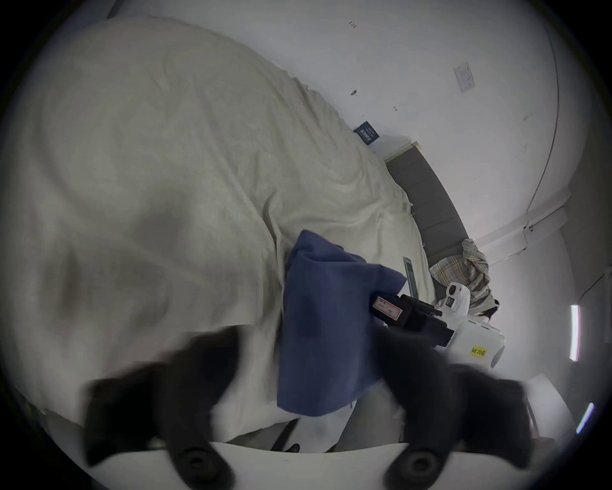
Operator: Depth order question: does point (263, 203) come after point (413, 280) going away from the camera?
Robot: No
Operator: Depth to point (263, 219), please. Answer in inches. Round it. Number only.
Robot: 8
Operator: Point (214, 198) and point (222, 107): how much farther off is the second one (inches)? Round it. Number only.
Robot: 2
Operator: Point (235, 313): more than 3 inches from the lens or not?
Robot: Yes
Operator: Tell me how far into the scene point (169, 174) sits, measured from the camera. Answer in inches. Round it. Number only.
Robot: 5
